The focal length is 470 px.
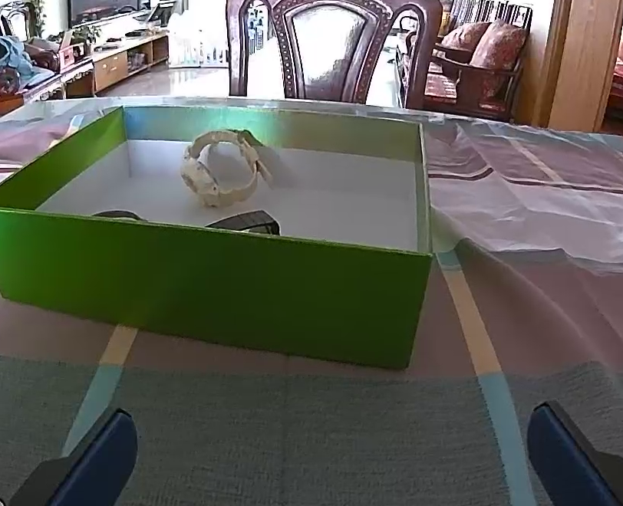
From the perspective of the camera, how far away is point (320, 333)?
0.237 m

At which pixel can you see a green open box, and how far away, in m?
(219, 287), 0.232 m

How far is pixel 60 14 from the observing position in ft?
11.198

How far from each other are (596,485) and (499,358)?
19.4cm

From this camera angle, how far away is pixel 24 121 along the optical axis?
604 mm

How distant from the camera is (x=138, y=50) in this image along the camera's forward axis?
4.150 m

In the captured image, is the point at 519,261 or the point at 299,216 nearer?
the point at 519,261

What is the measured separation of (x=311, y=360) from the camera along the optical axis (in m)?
0.250

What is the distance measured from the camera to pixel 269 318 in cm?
23.8

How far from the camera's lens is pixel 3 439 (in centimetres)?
18.9

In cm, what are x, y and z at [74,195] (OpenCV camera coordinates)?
(-19.5, -4.8, 35.2)

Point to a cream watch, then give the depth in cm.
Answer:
(223, 173), 39.6 cm

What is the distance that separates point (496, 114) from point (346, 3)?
175.9 centimetres

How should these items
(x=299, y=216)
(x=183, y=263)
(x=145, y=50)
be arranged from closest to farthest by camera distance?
(x=183, y=263), (x=299, y=216), (x=145, y=50)

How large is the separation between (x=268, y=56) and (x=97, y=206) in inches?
27.09

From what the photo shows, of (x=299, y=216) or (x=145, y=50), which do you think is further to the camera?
(x=145, y=50)

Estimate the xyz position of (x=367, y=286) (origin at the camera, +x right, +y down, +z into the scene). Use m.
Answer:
(0.026, 0.015, 0.216)

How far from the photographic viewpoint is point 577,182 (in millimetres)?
486

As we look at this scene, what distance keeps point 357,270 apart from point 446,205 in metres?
0.228
